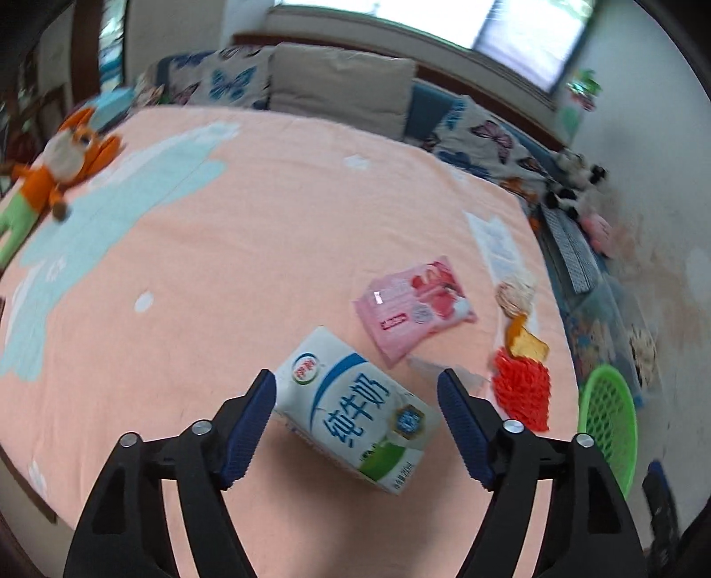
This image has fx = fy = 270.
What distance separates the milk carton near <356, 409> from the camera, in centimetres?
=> 15.7 centimeters
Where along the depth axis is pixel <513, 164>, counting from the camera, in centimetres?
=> 92.5 centimeters
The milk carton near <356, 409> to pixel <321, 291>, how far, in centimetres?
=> 12.0 centimeters
